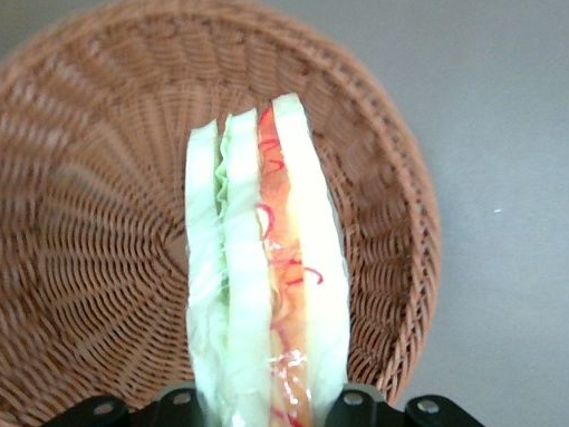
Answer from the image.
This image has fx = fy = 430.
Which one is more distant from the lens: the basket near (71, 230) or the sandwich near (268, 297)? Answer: The basket
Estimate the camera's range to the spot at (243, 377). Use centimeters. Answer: Roughly 11.2 centimeters
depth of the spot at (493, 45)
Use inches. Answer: Roughly 11.0 inches
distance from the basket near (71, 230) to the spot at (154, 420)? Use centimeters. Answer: Roughly 21.4 centimeters
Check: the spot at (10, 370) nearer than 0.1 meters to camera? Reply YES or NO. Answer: NO
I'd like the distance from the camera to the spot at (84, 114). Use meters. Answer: Roughly 0.284 meters
